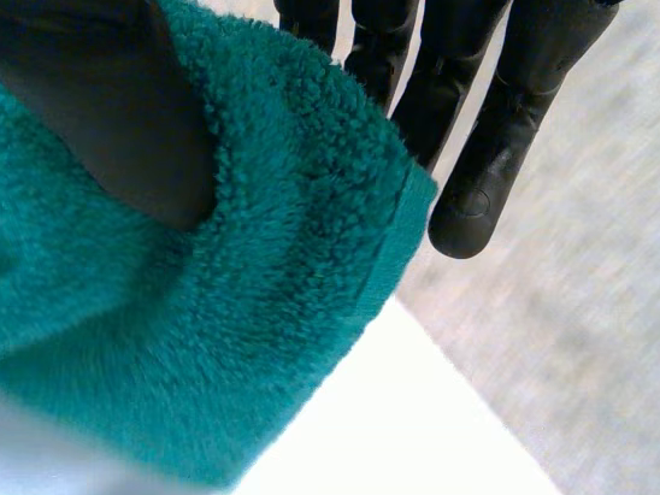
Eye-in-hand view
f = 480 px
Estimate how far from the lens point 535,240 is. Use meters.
~0.633 m

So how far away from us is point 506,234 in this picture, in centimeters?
~64.9 cm

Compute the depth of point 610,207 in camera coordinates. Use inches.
~23.2 in

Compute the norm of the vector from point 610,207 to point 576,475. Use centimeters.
~35.6 cm

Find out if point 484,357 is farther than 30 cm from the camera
yes

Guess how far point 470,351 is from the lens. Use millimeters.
~688 mm

